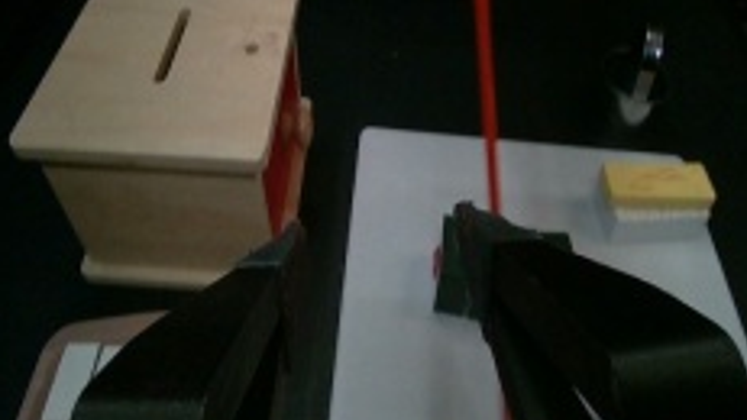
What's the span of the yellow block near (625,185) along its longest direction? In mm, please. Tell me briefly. Somewhere around 78mm.
